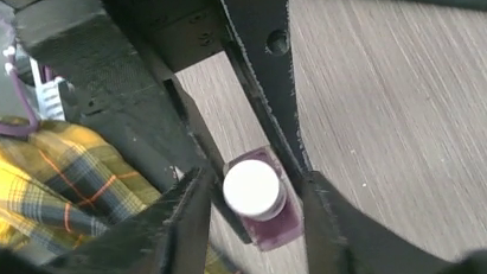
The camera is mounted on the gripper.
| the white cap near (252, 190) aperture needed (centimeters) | 1.6 |
